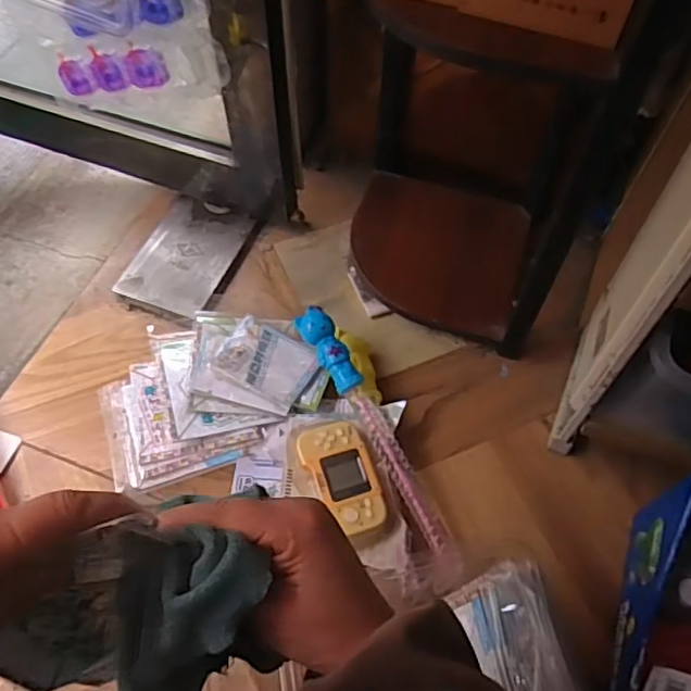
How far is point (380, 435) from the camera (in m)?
0.72
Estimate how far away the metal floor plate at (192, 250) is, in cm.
91.8
